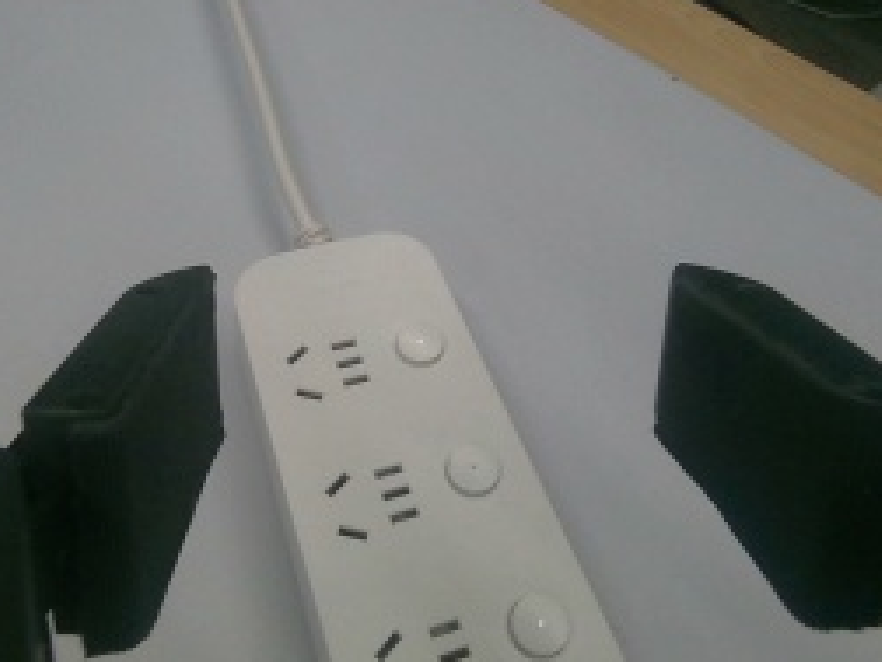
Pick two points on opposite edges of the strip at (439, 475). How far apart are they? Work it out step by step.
Actual span ≈ 6.7 cm
Endpoints: (289, 514), (526, 453)
Span in pixels = √((526 - 289)² + (514 - 453)²) = 245 px
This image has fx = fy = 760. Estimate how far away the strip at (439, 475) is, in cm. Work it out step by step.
Depth = focal length · actual span / span in pixels = 760 · 6.7 / 245 = 20.8 cm
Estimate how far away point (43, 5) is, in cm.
37.7
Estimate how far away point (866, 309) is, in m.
0.290
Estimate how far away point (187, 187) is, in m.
0.308
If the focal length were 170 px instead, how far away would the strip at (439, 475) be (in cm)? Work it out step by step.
Depth = focal length · actual span / span in pixels = 170 · 6.7 / 245 = 4.6 cm
